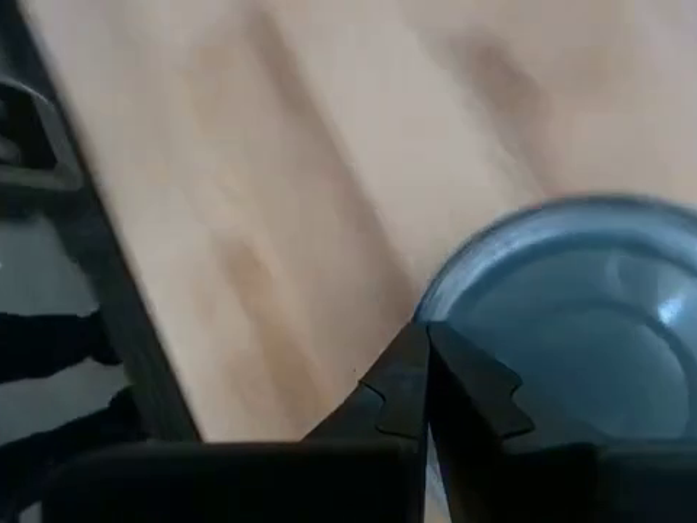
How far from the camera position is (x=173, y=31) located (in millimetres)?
159

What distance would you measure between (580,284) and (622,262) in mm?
11

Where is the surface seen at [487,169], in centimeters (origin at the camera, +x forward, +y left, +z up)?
(12.3, -3.7, 2.5)

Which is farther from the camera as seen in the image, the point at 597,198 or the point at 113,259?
the point at 113,259

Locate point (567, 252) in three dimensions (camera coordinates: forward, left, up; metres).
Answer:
(0.110, -0.053, 0.002)

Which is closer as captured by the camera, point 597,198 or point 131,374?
point 597,198

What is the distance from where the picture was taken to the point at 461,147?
0.13 meters

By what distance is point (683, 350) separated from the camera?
100 mm

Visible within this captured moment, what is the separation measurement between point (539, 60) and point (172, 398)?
0.501 feet

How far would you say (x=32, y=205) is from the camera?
0.582ft

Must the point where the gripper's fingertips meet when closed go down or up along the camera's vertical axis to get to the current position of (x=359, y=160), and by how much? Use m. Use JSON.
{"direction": "up", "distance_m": 0.048}

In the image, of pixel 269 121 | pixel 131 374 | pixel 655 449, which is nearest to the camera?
pixel 655 449

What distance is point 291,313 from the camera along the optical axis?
14.6 centimetres

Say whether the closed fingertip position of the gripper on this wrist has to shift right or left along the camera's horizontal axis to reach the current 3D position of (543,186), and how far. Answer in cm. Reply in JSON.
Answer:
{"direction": "right", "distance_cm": 3.1}

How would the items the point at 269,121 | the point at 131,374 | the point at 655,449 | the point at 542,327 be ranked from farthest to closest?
the point at 131,374 → the point at 269,121 → the point at 542,327 → the point at 655,449

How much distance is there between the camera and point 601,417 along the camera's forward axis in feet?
0.34

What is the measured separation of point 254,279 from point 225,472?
0.381 ft

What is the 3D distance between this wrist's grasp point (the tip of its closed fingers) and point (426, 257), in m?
0.03

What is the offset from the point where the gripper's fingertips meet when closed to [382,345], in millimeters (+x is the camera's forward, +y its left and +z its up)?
(27, 10, -5)

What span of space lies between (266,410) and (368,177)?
0.08 metres

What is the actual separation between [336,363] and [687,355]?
0.09 m

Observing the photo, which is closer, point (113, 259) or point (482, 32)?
point (482, 32)

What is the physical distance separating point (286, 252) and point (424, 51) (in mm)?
70

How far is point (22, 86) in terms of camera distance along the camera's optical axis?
0.18 m

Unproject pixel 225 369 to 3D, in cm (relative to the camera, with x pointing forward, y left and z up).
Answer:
(15.5, 3.9, -3.5)

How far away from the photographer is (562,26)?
0.380 feet

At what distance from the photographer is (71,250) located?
0.18 metres
